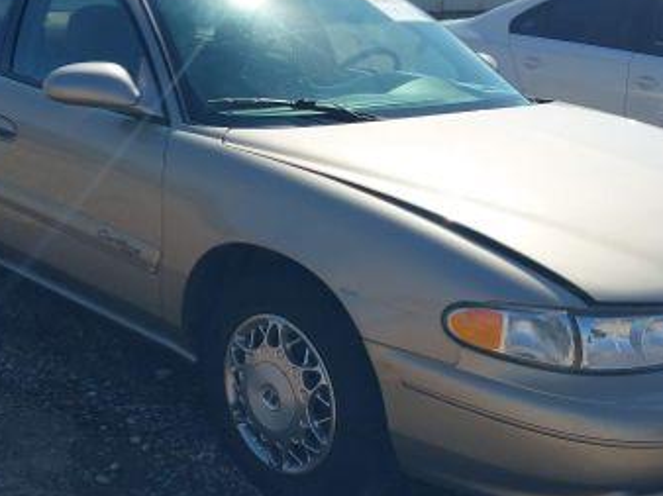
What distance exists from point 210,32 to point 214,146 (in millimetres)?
577

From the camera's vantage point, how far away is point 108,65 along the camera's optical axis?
3.32 meters

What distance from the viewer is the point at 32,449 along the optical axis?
11.3 ft

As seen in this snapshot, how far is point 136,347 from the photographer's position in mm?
4298

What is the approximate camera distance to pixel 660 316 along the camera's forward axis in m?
2.57

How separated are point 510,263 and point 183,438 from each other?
59.6 inches

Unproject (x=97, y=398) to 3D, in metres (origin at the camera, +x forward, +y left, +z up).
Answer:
(3.83, 0.89, -0.57)

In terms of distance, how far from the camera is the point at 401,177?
9.61 ft

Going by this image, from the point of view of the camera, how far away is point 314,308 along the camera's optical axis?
9.51ft

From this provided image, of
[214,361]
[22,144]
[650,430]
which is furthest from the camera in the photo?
[22,144]

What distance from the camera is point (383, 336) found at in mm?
2699

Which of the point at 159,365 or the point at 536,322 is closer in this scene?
the point at 536,322

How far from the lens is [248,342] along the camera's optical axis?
315cm

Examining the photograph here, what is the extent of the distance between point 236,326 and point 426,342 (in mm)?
759

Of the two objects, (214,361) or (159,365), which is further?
(159,365)

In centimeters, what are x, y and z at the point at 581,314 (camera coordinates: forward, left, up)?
(250, -60, -16)

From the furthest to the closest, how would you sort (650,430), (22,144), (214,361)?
(22,144), (214,361), (650,430)

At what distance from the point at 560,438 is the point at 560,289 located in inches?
14.1

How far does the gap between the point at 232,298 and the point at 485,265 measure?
916mm

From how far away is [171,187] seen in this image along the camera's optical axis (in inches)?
129

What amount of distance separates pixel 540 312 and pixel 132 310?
1.64m

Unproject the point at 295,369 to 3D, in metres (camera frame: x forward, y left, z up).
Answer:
(3.00, 0.11, -0.36)

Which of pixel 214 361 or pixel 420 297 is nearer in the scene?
pixel 420 297
